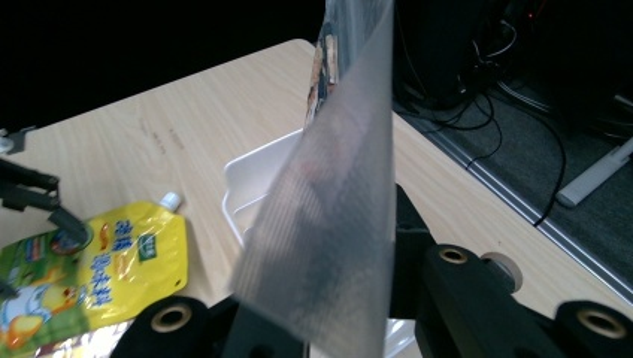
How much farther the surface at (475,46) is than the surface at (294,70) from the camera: 74cm.
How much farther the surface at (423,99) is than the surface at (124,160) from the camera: 104cm.
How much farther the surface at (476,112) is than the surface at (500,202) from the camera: 106cm.
